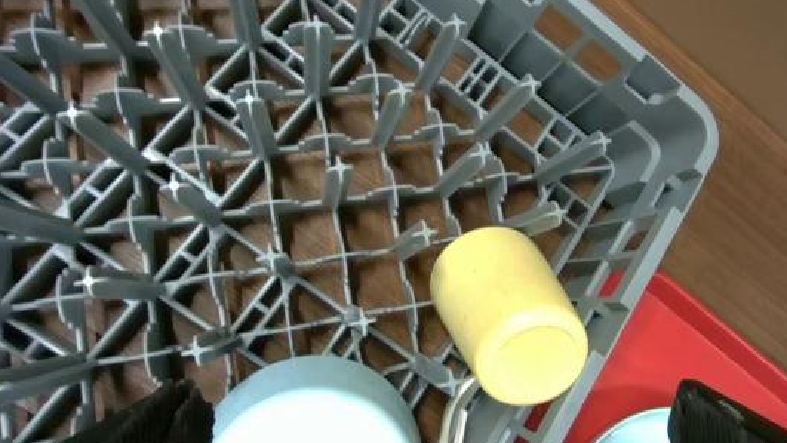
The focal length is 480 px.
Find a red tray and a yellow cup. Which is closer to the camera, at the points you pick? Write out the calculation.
Red tray: at (679, 345), depth ≈ 37.2 cm
Yellow cup: at (497, 294), depth ≈ 23.6 cm
Comparison: 23.6 < 37.2
Closer to the camera: yellow cup
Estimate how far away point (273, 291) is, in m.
0.30
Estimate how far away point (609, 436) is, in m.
0.33
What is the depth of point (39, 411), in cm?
26.4
